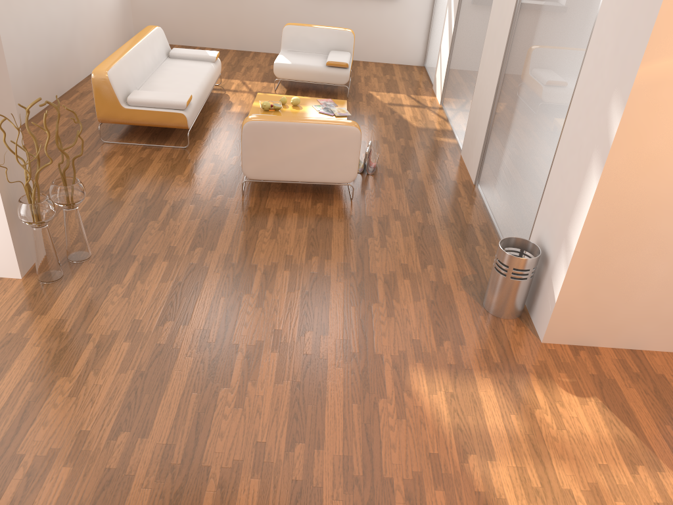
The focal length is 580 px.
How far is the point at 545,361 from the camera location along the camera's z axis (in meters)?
3.31

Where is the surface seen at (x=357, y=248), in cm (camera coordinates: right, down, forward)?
(15, -3, 417)

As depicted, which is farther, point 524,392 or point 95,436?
point 524,392

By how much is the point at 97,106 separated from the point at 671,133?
449 cm

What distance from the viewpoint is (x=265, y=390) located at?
2946mm

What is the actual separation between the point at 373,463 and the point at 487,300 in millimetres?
1437

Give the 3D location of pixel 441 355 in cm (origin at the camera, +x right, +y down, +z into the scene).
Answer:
(59, 58, 328)

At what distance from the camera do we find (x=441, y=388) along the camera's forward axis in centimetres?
306

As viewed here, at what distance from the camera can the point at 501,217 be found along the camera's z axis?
4466 millimetres

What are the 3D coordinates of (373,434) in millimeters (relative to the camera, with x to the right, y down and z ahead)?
(176, 863, 2769)

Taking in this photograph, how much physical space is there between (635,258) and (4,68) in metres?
3.58

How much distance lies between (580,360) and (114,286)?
2.80m

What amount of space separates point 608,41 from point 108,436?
305 centimetres

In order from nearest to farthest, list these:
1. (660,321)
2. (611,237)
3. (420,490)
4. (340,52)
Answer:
(420,490) → (611,237) → (660,321) → (340,52)

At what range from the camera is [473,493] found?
2.54 m

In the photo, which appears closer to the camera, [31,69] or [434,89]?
[31,69]

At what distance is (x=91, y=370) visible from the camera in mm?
2965

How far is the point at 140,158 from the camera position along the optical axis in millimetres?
5160

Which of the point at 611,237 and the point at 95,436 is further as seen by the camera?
the point at 611,237

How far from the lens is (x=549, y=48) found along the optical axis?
3.73 m

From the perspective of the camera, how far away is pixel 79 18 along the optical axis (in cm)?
664

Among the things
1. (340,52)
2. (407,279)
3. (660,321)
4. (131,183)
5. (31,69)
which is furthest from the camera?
(340,52)

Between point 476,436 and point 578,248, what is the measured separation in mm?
1130
